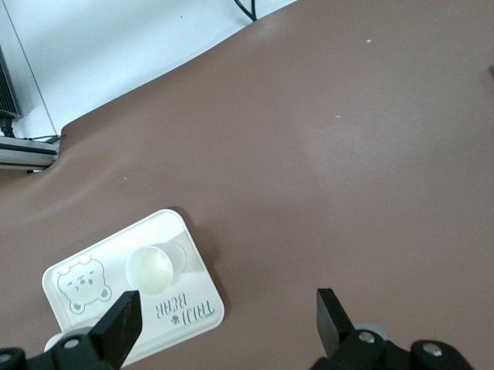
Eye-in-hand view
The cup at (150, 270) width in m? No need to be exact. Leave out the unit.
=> 0.10
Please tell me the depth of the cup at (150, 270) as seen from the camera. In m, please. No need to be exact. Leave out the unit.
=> 0.50
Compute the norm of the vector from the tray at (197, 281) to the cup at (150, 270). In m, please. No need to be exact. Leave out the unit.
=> 0.08
